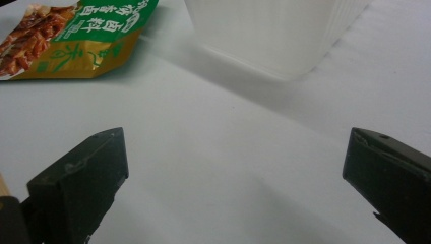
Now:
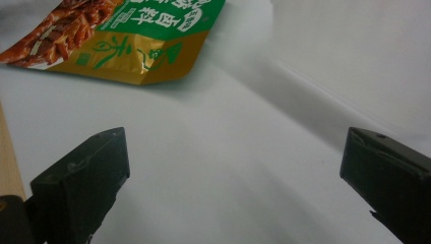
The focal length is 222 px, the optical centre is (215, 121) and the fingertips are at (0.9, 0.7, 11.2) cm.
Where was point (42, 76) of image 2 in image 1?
[6, 86]
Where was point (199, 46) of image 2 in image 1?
[134, 40]
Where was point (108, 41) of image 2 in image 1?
[62, 49]
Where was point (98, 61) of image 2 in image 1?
[55, 66]
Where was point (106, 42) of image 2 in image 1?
[61, 50]
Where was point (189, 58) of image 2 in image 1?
[127, 50]
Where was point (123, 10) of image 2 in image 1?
[74, 23]
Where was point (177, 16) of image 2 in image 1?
[121, 21]
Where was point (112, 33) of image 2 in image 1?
[65, 42]
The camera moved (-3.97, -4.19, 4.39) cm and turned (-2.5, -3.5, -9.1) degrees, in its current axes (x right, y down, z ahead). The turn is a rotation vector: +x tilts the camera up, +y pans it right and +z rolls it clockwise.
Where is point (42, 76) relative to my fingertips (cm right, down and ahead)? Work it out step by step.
Same point in image 1: (6, 86)
Lens distortion: small
With the camera's turn undone = (6, 86) rotated by (2.5, 3.5, 9.1) degrees = (37, 48)
Disparity in y = 48 − 76 = -28 px
Pixels from centre = 48 − 121 = -73 px
Depth = (focal length × move down − pixels from centre × move ahead) ÷ disparity = (222 × (-4.19) − (-73) × 4.39) ÷ (-28) = (-930.18 − (-320.47)) ÷ (-28) = -609.71 ÷ (-28) = 21.8 cm
Right of the camera ≈ -17.2 cm
Down from the camera ≈ -4.5 cm
From the fingertips = (right, down, depth) − fingertips = (-17.2, -4.5, 21.8) − (0.9, 0.7, 11.2) = (-18.1, -5.2, 10.6) cm
Would closing now pinch that exact spot? no
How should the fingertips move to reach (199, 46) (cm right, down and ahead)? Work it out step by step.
Same point in image 1: (134, 40)
Lens distortion: small
With the camera's turn undone = (134, 40) rotated by (2.5, 3.5, 9.1) degrees = (162, 20)
Disparity in x = 162 − 199 = -37 px
Pixels from centre = 162 − 215 = -53 px
Depth = (focal length × move right − pixels from centre × move ahead) ÷ disparity = (222 × (-3.97) − (-53) × 4.39) ÷ (-37) = (-881.34 − (-232.67)) ÷ (-37) = -648.67 ÷ (-37) = 17.5 cm
Right of the camera = (x − centre x) × depth ÷ focal length = (199 − 215) × 17.5 ÷ 222 = -1.3 cm
Down from the camera = (y − centre y) × depth ÷ focal length = (46 − 121) × 17.5 ÷ 222 = -5.9 cm
From the fingertips = (right, down, depth) − fingertips = (-1.3, -5.9, 17.5) − (0.9, 0.7, 11.2) = (-2.2, -6.6, 6.3) cm
Would closing now pinch that exact spot? no
